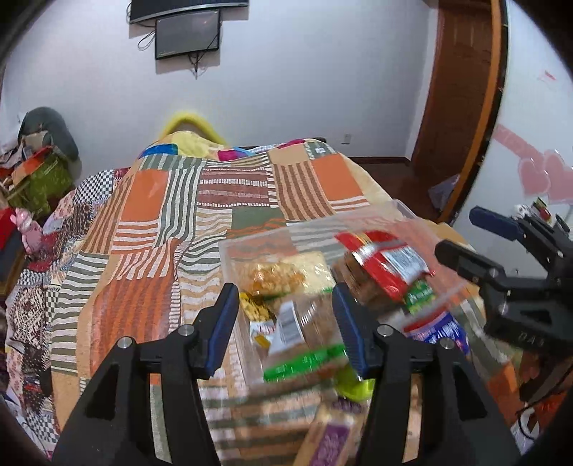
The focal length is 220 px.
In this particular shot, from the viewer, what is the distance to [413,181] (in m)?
1.801

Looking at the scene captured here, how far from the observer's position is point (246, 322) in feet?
0.643

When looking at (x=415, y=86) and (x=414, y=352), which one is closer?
(x=414, y=352)

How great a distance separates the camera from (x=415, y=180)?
1804mm

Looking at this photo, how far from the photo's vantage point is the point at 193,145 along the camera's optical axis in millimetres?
671

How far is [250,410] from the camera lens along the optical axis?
0.541 feet

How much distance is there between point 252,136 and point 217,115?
30.2cm

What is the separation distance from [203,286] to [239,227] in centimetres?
16.4

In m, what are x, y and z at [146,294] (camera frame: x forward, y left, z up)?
(0.277, 0.214, -0.094)

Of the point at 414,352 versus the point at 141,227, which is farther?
the point at 141,227

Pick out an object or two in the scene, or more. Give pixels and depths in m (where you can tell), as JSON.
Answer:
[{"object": "yellow cracker pack", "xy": [272, 276], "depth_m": 0.207}, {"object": "patchwork quilt", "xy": [215, 201], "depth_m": 0.491}, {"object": "red snack bag", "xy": [387, 265], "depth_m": 0.199}, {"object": "purple pack", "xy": [330, 441]}, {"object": "wooden door", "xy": [462, 100]}, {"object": "clear plastic bin", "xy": [398, 208]}]

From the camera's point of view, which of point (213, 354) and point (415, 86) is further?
point (415, 86)

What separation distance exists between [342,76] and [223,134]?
3.199ft

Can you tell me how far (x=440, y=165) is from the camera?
1.627 m

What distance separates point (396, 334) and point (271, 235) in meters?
0.195

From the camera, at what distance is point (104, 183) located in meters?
0.659

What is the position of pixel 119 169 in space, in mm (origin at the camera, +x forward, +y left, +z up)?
(703, 709, 266)

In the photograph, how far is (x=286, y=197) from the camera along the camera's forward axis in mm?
547
